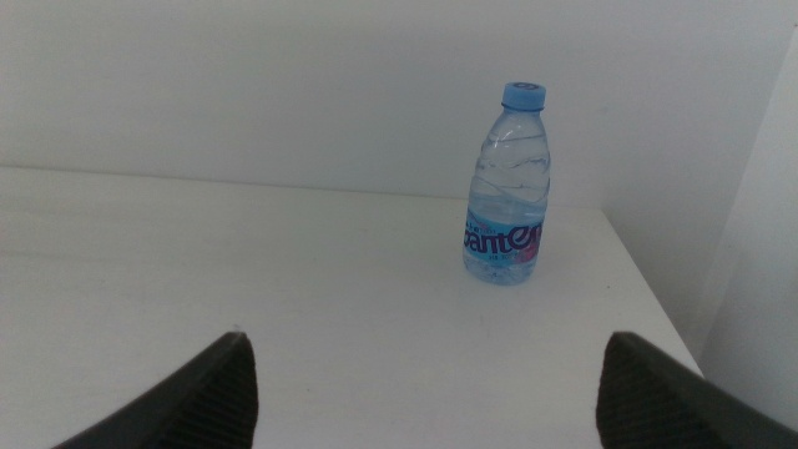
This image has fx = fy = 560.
Give your best guess for how wide the bottle is.
Options: 6.1 cm | 10.8 cm
6.1 cm
Please estimate the real-world length of the bottle, taking its longest visible dimension.
Options: 16.9 cm | 24.2 cm | 11.8 cm
16.9 cm
